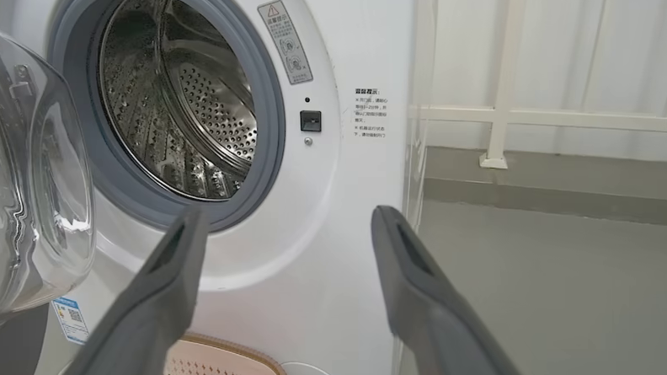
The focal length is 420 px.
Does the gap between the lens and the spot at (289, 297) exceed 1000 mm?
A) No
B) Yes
A)
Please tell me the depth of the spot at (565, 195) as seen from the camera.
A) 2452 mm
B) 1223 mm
B)
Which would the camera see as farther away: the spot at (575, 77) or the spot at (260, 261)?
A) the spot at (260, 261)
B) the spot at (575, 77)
B)
